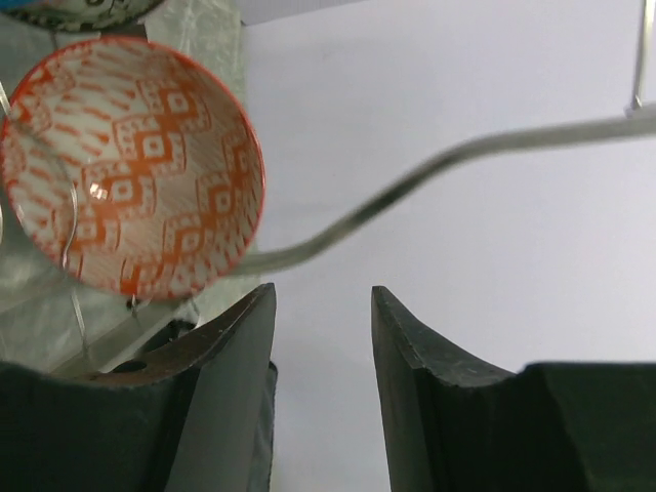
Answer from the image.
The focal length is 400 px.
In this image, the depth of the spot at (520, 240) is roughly 0.490 metres.
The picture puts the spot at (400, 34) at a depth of 0.510 metres.
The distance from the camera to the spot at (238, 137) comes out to 0.197 metres.
